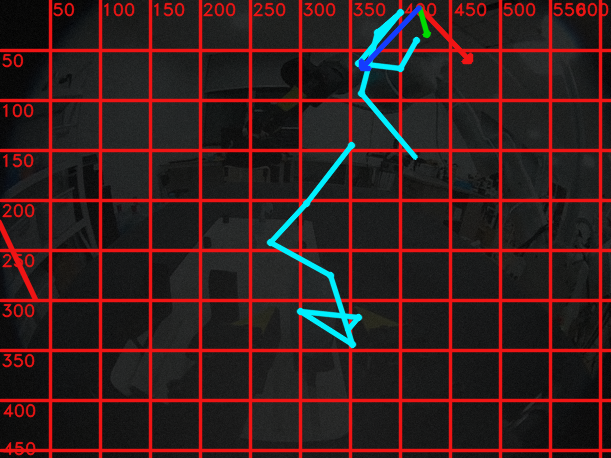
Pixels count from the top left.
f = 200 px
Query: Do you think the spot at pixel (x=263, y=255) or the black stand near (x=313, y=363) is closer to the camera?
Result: The black stand near (x=313, y=363).
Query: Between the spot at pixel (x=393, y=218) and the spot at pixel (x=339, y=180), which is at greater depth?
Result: The spot at pixel (x=339, y=180).
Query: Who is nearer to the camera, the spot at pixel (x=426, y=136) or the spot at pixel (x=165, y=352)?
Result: The spot at pixel (x=165, y=352).
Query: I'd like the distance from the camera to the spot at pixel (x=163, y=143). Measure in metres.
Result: Roughly 1.916 m.
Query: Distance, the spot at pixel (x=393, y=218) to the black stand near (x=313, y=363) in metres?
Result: Roughly 0.389 m.
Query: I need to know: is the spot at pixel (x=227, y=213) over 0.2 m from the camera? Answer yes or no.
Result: Yes.
